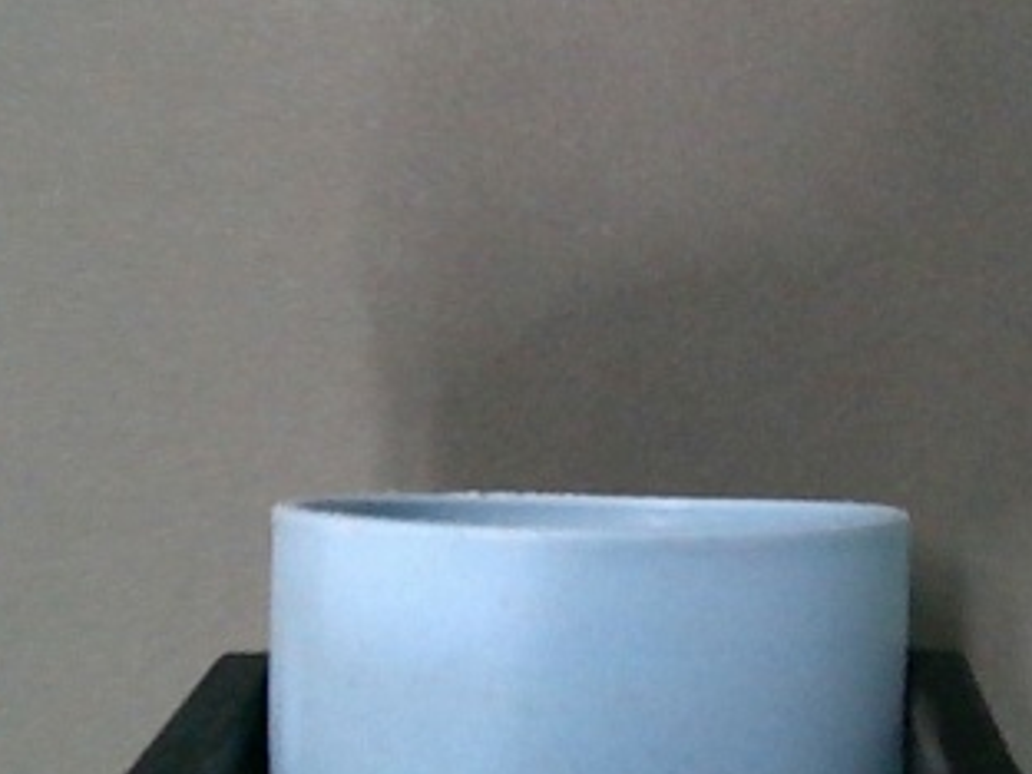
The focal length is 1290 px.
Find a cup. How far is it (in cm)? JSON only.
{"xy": [587, 739], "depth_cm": 11.2}
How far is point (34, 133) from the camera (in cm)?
20.3
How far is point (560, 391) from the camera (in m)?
0.19
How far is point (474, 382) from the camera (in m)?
0.19
